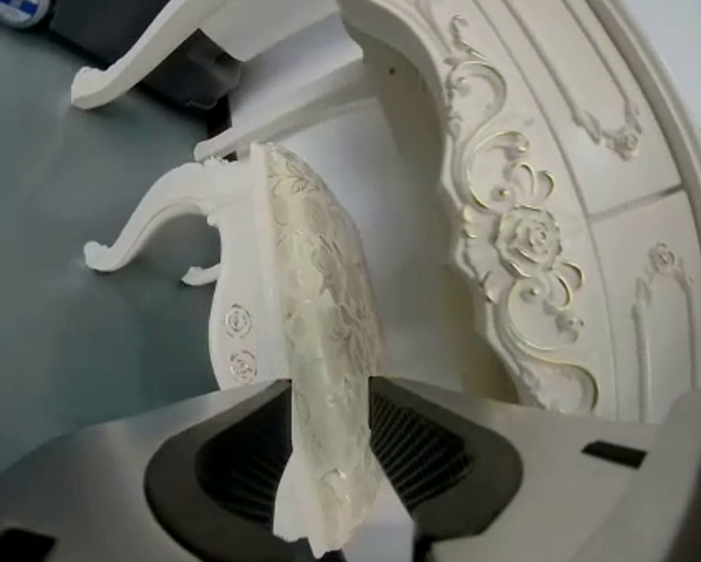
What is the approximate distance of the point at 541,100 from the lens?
12.3 centimetres

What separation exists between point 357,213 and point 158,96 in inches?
25.29

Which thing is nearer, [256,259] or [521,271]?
[521,271]

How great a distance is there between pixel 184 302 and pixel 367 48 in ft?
2.213

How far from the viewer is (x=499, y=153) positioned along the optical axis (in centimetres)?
12.7

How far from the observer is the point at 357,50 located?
0.518 metres

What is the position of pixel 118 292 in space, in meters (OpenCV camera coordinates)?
(-0.422, 0.028, 0.352)

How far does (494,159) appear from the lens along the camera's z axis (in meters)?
0.127

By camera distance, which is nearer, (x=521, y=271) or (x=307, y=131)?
(x=521, y=271)

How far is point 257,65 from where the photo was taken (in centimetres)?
59.6

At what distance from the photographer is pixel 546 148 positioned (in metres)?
0.124

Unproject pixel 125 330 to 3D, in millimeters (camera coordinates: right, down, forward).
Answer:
(-406, 98, 353)

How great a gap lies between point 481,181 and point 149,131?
2.392ft

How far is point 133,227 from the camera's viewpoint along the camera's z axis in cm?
25.4

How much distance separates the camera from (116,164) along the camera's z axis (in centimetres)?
37.0

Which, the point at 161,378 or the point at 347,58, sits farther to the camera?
the point at 347,58

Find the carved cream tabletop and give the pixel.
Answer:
(554,125)

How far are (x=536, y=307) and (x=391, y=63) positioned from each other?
54.9cm
